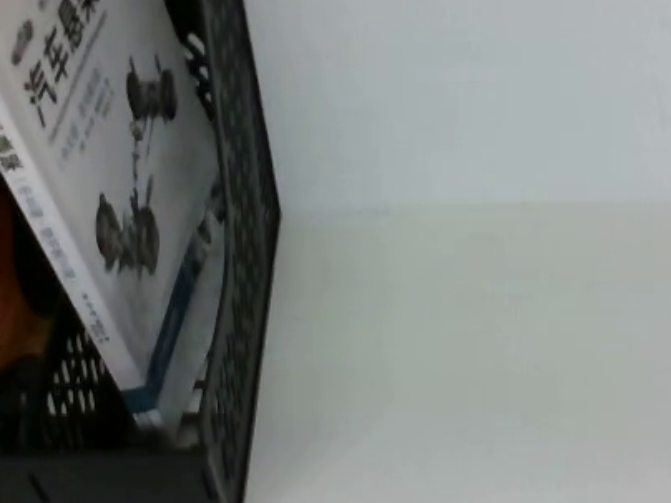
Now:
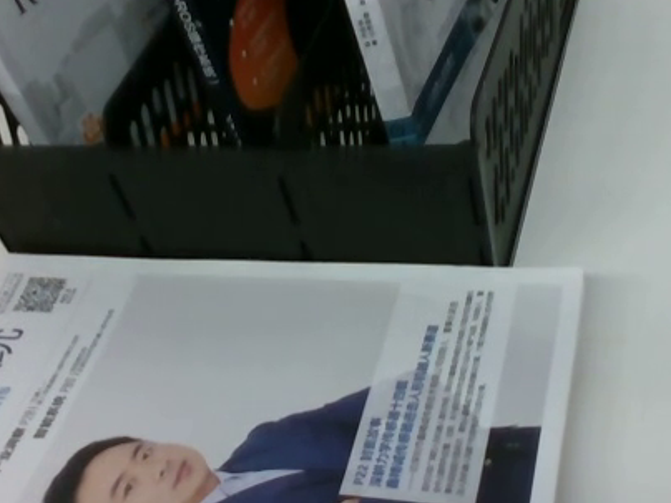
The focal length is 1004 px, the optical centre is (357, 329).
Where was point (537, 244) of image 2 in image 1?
[265, 472]
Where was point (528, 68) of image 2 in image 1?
[243, 325]
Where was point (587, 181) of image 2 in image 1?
[301, 412]
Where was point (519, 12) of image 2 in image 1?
[231, 296]
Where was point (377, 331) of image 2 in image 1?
out of view
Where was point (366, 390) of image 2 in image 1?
out of view
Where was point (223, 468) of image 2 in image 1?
out of view
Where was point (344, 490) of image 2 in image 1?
out of view
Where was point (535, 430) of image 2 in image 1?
out of view
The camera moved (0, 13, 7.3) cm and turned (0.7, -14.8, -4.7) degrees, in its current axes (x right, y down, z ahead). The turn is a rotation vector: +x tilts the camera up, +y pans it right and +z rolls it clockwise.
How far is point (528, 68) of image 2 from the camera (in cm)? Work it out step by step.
Match in image 1: (243, 325)
Lens distortion: small
With the camera's turn undone = (243, 325) rotated by (-0.7, 14.8, 4.7) degrees = (504, 339)
Disparity in y = 339 - 68 = 271 px
Pixels from centre = 339 - 329 = 10 px
Depth = (focal length * move down - pixels from centre * move ahead) / disparity = (1004 * 13 - 10 * 7.3) / 271 = (13052 - 73) / 271 = 12979 / 271 = 47.9 cm
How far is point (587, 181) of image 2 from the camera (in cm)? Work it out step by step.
Match in image 1: (301, 412)
Lens distortion: small
With the camera's turn undone = (301, 412) rotated by (-0.7, 14.8, 4.7) degrees = (556, 432)
Disparity in y = 432 - 181 = 251 px
Pixels from centre = 432 - 329 = 103 px
Depth = (focal length * move down - pixels from centre * move ahead) / disparity = (1004 * 13 - 103 * 7.3) / 251 = (13052 - 751.9) / 251 = 12300.1 / 251 = 49.0 cm
